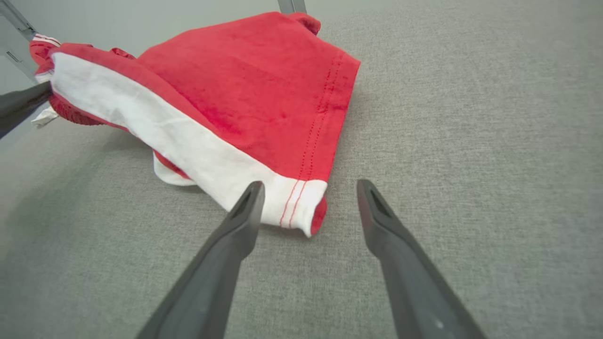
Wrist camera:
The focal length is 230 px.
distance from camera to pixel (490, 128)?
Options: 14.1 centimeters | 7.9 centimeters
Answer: 14.1 centimeters
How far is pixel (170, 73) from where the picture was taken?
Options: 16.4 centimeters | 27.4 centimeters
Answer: 16.4 centimeters
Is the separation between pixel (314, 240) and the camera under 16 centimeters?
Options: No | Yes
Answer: Yes
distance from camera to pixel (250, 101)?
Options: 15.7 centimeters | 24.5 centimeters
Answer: 15.7 centimeters
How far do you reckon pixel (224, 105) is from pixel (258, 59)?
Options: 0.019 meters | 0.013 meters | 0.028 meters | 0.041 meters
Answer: 0.041 meters
